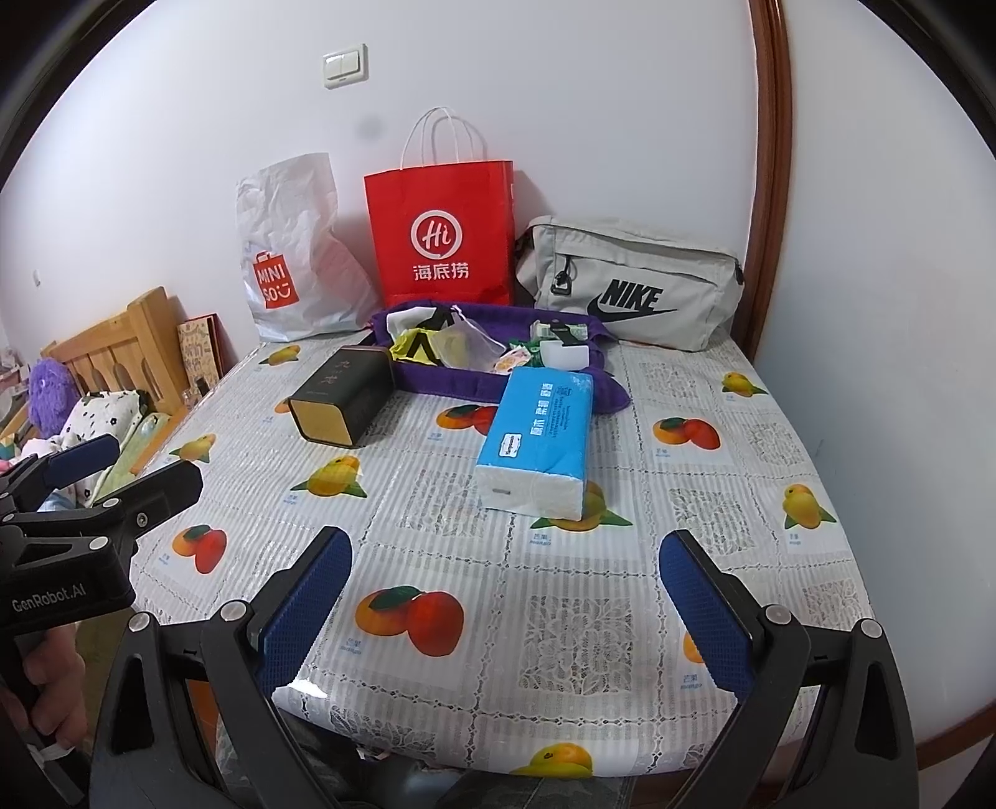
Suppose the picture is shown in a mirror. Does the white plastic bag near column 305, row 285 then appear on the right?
yes

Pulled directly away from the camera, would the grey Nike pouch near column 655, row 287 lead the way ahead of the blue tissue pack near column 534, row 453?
yes

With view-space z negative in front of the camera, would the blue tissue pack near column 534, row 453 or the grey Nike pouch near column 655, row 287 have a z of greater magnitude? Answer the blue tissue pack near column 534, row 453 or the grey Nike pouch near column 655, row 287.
the grey Nike pouch

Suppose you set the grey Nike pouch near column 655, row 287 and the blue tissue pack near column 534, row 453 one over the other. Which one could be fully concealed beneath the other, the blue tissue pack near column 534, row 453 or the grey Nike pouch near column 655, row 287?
the blue tissue pack

